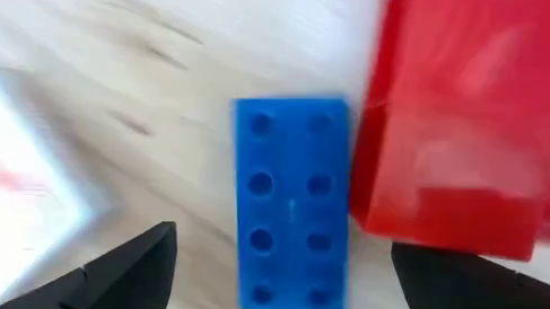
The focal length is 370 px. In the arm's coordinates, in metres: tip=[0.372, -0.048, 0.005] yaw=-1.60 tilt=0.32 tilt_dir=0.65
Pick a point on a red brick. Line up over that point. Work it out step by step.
Red brick: at (478, 118)
Where the gripper would land: (287, 238)
Error right in the image ≈ 0.042 m
Error up in the image ≈ 0.034 m
Image right, in the arm's axes = (cos(yaw), sin(yaw)) = (cos(-1.60), sin(-1.60)) = (-0.029, -1.000)
Image up, in the arm's axes = (-sin(yaw), cos(yaw)) = (1.000, -0.029)
Move = error right × image right + error up × image up = 0.042 × (-0.029, -1.000) + 0.034 × (1.000, -0.029) = (0.033, -0.043) m
Goal = tip + move = (0.372, -0.048) + (0.033, -0.043) = (0.405, -0.091) m
Length of the move = √(0.033² + (-0.043)²) = 0.054 m
Lined up already (within 0.02 m)? 0.054 ≥ 0.02, so no
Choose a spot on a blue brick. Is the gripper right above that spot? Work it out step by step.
Blue brick: at (293, 202)
Where the gripper would land: (287, 238)
Error right in the image ≈ 0.002 m
Error up in the image ≈ 0.012 m
Image right, in the arm's axes = (cos(yaw), sin(yaw)) = (cos(-1.60), sin(-1.60)) = (-0.029, -1.000)
Image up, in the arm's axes = (-sin(yaw), cos(yaw)) = (1.000, -0.029)
Move = error right × image right + error up × image up = 0.002 × (-0.029, -1.000) + 0.012 × (1.000, -0.029) = (0.012, -0.002) m
Goal = tip + move = (0.372, -0.048) + (0.012, -0.002) = (0.384, -0.050) m
Length of the move = √(0.012² + (-0.002)²) = 0.012 m
Lined up (within 0.02 m)? 0.012 < 0.02, so yes
